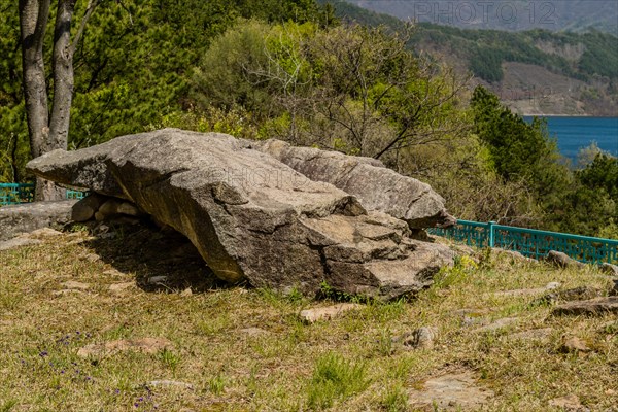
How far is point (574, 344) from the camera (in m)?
6.516
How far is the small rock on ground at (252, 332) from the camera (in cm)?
869.5
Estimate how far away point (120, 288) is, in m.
10.734
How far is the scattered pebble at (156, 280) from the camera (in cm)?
1091.4
